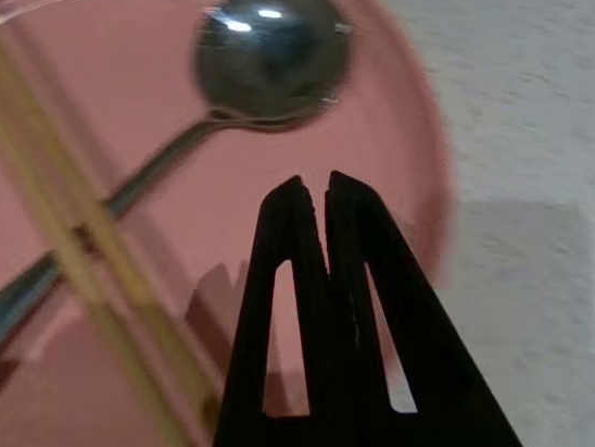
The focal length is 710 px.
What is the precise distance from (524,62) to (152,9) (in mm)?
130

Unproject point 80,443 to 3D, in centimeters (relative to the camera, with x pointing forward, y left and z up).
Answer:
(18.9, 6.0, -6.0)

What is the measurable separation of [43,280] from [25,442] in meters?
0.045

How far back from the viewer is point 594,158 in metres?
0.237

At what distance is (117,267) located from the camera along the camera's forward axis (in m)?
0.206

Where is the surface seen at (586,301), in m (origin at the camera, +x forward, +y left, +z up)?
(0.218, -0.088, -0.024)

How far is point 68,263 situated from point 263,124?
74 mm

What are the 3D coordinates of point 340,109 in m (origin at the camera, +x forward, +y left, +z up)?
(0.229, -0.013, 0.037)

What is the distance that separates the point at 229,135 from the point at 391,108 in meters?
0.052

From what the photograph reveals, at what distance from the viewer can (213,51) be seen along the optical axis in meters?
0.222

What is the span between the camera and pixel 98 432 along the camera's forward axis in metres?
0.191

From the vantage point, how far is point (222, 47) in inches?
8.75

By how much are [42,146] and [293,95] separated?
0.262 feet

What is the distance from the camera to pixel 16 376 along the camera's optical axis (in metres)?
0.195

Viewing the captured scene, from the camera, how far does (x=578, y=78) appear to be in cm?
24.9

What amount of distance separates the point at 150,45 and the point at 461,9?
0.368 feet

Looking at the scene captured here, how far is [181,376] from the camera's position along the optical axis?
19.8cm

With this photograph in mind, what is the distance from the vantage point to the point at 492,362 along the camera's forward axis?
0.210 metres
